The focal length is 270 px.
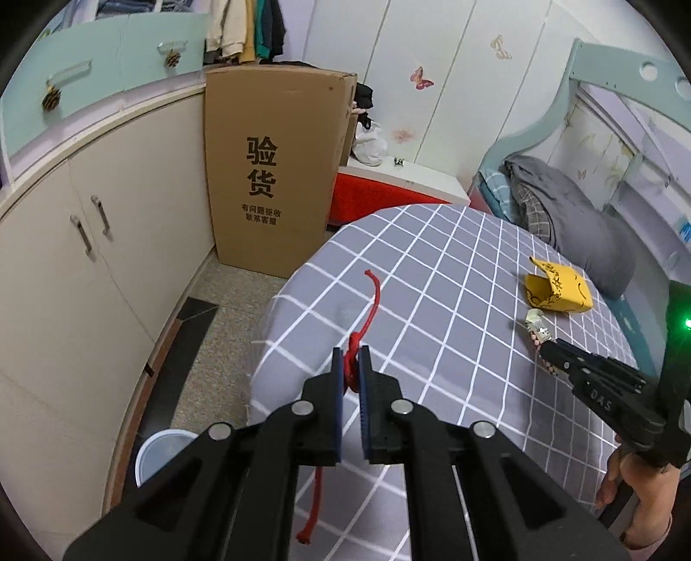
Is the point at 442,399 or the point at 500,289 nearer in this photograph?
the point at 442,399

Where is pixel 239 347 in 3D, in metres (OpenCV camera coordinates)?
(-0.389, 0.215, 0.886)

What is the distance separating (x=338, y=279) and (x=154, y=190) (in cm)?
68.9

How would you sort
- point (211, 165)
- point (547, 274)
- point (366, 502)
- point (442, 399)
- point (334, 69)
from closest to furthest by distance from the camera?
point (366, 502), point (442, 399), point (547, 274), point (211, 165), point (334, 69)

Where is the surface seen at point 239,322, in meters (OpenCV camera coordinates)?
(-0.414, 0.132, 0.951)

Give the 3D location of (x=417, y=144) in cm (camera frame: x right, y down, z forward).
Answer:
(38.9, -80.4, 130.1)

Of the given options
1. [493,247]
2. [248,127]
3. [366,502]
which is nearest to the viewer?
[366,502]

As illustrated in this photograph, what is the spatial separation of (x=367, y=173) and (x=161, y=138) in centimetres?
89.7

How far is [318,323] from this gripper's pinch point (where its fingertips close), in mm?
63

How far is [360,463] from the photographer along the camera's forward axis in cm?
12.9

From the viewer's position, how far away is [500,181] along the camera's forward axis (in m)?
1.20

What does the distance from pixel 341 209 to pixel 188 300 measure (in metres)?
0.83

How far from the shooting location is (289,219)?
36.28 inches

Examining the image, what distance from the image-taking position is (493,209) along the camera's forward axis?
1181 millimetres

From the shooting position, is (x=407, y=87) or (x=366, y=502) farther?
(x=407, y=87)

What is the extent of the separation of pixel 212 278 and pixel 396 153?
1168 mm

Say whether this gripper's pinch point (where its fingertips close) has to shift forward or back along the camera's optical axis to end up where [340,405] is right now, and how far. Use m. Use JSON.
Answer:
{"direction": "back", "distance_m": 0.046}

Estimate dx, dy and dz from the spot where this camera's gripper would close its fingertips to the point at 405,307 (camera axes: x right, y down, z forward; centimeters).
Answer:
(4.8, -1.8, 8.5)

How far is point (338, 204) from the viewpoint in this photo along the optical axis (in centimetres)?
126.1

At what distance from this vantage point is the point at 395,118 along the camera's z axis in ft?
3.95

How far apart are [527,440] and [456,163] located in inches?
60.92

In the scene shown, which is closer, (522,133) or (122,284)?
(122,284)

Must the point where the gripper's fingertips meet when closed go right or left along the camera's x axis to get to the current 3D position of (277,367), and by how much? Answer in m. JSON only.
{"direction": "left", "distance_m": 0.045}

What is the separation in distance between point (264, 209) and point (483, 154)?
125.2 centimetres

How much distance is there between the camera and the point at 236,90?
0.57 metres

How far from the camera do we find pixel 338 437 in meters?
0.07

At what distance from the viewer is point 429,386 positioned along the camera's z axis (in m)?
0.17
